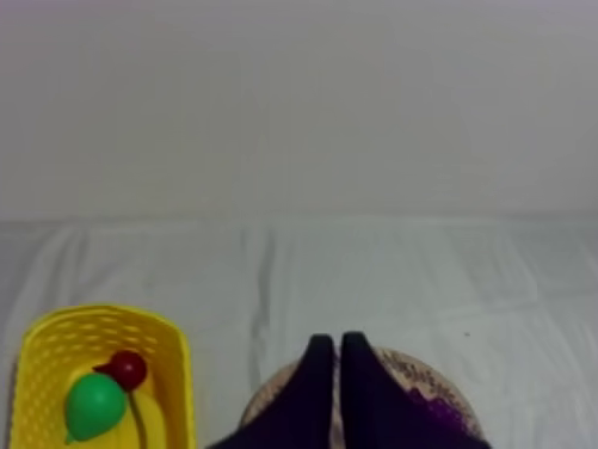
Input: Find the depth of the small red fruit at column 127, row 368. Give it in inches. Number only.
Output: 20.0
Input: Find the depth of the yellow banana at column 149, row 422. Give it in inches. Number only.
Output: 19.6
Input: Find the depth of pixel column 32, row 366. Give it in inches. Number only.
Output: 16.6
Input: Find the depth of the board at column 415, row 366. Give it in inches. Number only.
Output: 24.8
Input: Find the depth of the basket at column 44, row 324. Give it in inches. Number only.
Output: 17.7
Input: Find the depth of pixel column 513, row 278. Give it in inches. Number only.
Output: 30.1
Input: Report the depth value at the pear at column 93, row 405. Give it in inches. Number only.
Output: 17.8
